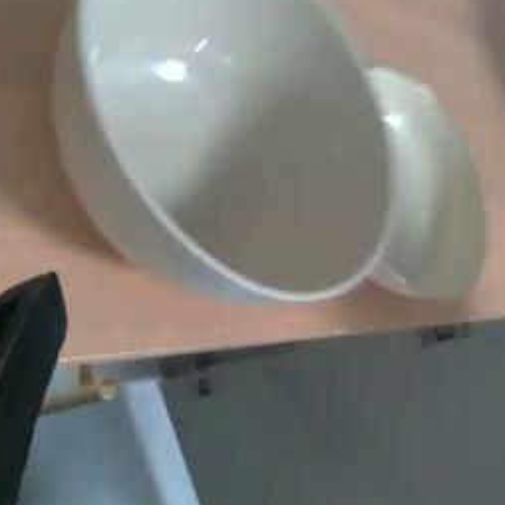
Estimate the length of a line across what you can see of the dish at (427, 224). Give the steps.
Actual size ≈ 12.9 cm
Edge pixels: (425, 87), (429, 300)
Size in the image = √((429 − 425)² + (300 − 87)²) = 213 px
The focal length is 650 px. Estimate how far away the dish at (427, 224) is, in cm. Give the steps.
Distance from the camera = focal length × actual size ÷ size in the image = 650 × 12.9 ÷ 213 = 39.4 cm
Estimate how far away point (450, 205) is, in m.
0.413
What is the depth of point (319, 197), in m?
0.278
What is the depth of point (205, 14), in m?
0.239
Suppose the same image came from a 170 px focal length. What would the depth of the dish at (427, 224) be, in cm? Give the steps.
Distance from the camera = focal length × actual size ÷ size in the image = 170 × 12.9 ÷ 213 = 10.3 cm
